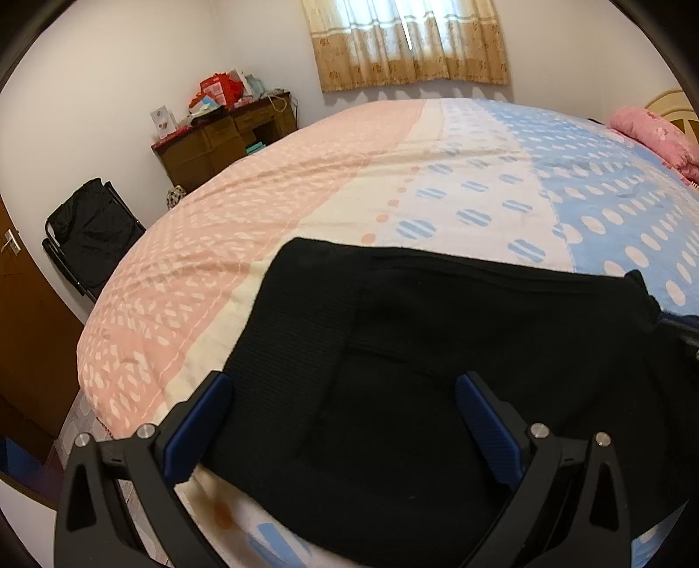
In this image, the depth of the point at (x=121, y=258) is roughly 113.7 centimetres.
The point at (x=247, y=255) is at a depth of 19.4 centimetres.
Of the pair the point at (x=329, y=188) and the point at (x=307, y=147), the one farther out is the point at (x=307, y=147).
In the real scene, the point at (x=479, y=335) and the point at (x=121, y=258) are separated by 169.2 centimetres, point to point.
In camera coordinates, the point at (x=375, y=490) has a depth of 7.8 centimetres.
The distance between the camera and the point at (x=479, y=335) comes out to 11.0 centimetres.
